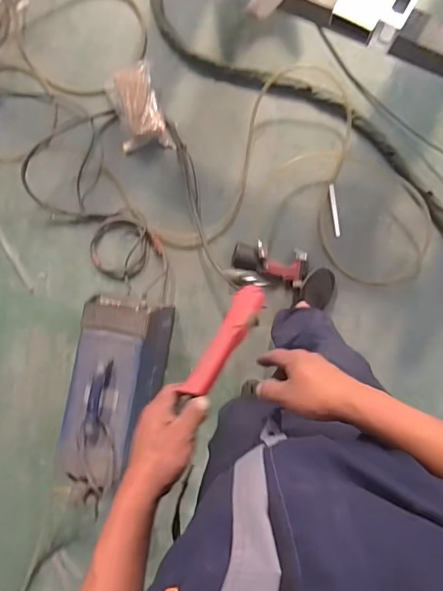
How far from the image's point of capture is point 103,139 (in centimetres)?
144.0

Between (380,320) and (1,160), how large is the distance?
1337mm

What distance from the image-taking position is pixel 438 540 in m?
0.284

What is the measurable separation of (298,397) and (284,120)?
3.795ft

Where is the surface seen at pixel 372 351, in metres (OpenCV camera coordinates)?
(0.476, 0.176, 1.370)

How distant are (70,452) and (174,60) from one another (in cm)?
123.7

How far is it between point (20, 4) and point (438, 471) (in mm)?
1785

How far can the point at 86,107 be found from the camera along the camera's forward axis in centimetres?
144.8

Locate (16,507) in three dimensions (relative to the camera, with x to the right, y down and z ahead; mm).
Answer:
(-656, 678, 1414)

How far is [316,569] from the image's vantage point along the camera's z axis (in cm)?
27.5

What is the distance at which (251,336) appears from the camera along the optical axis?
140.8 centimetres

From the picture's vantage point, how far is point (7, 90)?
148.0 centimetres

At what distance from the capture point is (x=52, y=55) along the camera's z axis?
58.21 inches

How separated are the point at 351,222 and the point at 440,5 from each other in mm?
750

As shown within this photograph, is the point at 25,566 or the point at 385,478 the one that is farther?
the point at 25,566

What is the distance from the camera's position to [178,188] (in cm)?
142.2

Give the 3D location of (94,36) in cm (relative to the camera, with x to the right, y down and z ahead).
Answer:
(-43.5, -88.4, 146.1)

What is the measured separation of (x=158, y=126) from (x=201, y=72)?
0.781 ft

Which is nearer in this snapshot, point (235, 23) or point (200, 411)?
point (200, 411)

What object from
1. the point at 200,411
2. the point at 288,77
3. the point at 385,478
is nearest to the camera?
the point at 385,478

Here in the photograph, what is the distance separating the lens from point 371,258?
1.392 m

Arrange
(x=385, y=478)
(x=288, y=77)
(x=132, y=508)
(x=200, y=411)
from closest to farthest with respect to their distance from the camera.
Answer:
(x=385, y=478), (x=132, y=508), (x=200, y=411), (x=288, y=77)
